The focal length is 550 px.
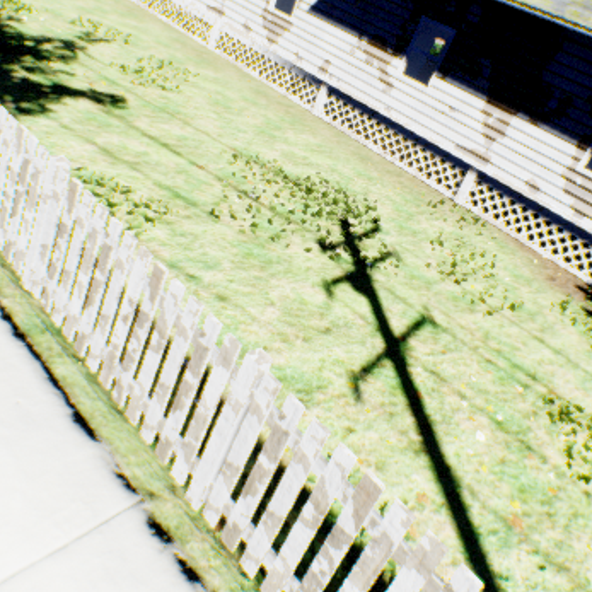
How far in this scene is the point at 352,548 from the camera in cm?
418

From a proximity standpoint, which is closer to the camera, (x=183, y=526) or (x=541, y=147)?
(x=183, y=526)

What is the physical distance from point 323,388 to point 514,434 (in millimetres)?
2225

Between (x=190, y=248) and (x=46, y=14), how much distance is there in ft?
34.6

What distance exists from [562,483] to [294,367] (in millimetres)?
2913

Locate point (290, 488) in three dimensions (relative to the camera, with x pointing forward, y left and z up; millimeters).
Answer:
(3316, 14, -1062)

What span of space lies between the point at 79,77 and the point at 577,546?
1060 centimetres

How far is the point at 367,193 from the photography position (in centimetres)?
1095

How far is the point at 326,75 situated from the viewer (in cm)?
1446

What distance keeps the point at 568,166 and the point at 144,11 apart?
15706mm

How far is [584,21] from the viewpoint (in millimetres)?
9325

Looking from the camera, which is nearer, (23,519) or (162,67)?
(23,519)

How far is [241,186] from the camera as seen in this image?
28.9ft

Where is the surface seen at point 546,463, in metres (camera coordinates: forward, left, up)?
(5.80, -2.61, -1.69)

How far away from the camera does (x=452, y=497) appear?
493 centimetres

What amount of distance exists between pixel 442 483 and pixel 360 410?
95 centimetres

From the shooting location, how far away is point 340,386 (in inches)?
220

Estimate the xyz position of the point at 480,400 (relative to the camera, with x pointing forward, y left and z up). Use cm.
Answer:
(630, -210, -114)

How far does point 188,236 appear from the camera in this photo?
6898 mm

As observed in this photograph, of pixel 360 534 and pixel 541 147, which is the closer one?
pixel 360 534

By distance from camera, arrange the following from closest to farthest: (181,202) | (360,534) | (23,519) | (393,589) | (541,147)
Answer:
(393,589), (23,519), (360,534), (181,202), (541,147)

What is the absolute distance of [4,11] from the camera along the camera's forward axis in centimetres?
1214

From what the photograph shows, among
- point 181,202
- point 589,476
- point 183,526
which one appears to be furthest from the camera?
point 181,202
